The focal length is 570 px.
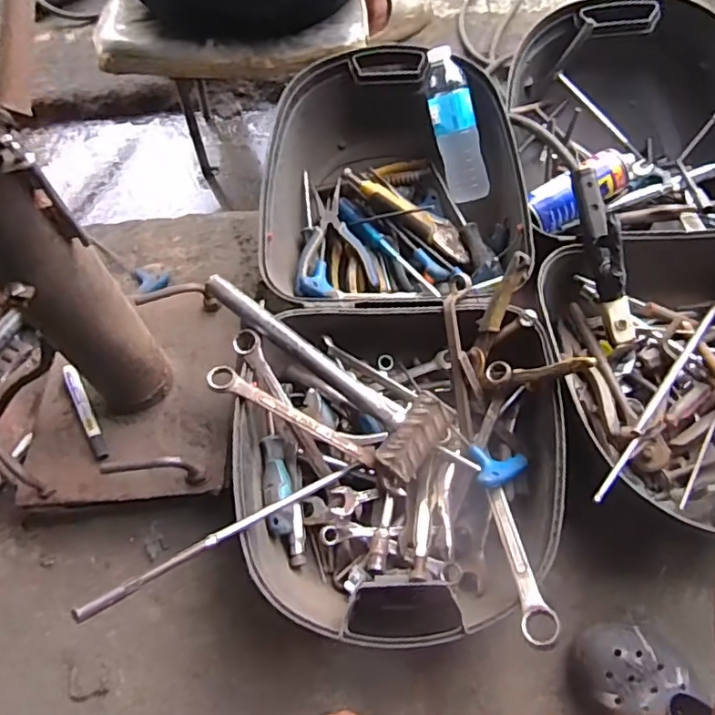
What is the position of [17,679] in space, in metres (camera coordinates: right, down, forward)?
(-0.370, 0.354, 0.685)

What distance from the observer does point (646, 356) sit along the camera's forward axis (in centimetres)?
73.6

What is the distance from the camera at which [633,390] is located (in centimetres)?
74.3

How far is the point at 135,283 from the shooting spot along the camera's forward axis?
96.8cm

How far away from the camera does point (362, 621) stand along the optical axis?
58.2 centimetres

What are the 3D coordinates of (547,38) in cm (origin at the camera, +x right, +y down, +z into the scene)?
(30.1, -50.3, 86.5)

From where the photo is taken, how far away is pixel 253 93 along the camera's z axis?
1410 mm

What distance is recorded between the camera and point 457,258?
833mm

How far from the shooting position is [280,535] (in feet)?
2.213

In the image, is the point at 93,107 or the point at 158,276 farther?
the point at 93,107

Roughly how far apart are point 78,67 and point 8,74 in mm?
1250

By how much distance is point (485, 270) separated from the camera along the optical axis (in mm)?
774

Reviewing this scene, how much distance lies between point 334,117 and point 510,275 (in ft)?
1.386

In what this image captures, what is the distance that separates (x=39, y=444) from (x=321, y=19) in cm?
81.0

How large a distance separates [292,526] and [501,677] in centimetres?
28.5

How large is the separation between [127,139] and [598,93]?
1041 millimetres

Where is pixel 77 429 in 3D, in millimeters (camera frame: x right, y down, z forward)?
(-341, 88, 752)

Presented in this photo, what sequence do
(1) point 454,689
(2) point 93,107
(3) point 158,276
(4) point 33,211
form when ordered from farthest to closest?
(2) point 93,107 > (3) point 158,276 > (1) point 454,689 > (4) point 33,211

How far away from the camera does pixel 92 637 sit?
2.264 feet

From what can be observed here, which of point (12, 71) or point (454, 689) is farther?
point (454, 689)

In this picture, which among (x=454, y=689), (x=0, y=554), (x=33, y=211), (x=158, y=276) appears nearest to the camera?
(x=33, y=211)

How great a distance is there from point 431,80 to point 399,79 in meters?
0.051

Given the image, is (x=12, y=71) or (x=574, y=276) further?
(x=574, y=276)
